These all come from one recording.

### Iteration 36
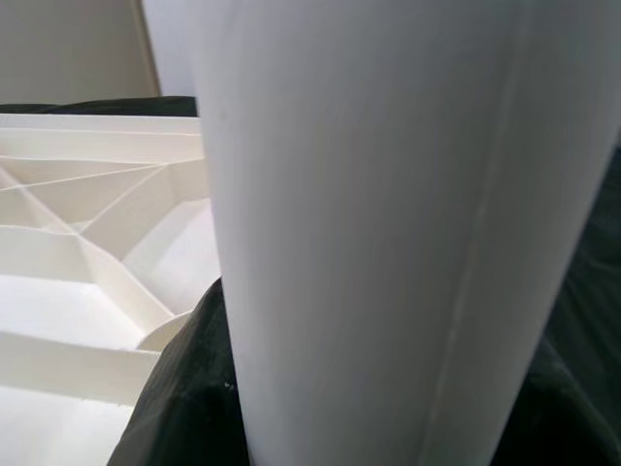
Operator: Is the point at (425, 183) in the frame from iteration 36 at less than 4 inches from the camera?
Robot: Yes
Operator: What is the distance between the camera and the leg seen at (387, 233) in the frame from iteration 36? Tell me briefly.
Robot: Around 1.9 inches.

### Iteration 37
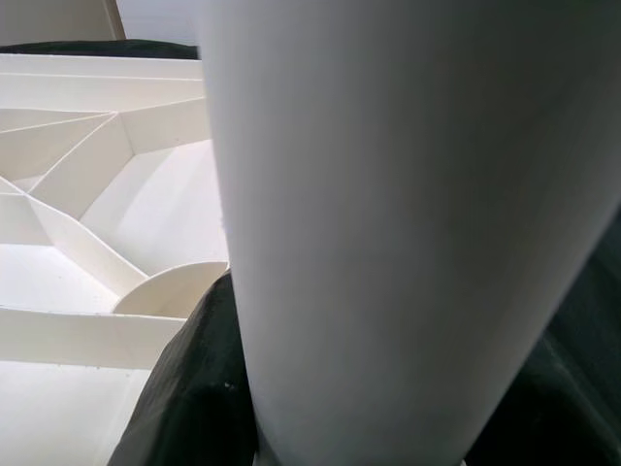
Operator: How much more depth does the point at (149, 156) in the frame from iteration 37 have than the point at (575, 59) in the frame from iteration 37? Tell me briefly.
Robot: Around 11.7 inches, I think.
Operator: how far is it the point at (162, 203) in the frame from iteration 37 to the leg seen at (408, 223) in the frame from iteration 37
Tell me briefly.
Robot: 10.8 inches or so.
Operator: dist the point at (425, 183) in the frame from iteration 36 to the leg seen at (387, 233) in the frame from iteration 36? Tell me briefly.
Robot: About 0.3 inches.
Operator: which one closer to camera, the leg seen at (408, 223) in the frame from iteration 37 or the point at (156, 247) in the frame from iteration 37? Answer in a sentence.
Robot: It looks like the leg seen at (408, 223) in the frame from iteration 37 is nearer.
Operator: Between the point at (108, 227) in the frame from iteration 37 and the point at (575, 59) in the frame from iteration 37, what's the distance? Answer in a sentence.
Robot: That's roughly 11.0 inches.
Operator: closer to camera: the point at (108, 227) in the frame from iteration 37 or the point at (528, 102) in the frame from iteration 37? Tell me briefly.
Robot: The point at (528, 102) in the frame from iteration 37.
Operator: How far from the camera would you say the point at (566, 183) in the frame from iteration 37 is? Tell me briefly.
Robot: 1.7 inches or so.
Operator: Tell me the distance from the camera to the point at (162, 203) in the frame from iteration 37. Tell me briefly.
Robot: Looks like 11.5 inches.
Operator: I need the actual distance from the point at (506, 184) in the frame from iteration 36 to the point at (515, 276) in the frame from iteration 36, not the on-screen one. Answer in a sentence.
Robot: That's roughly 0.6 inches.
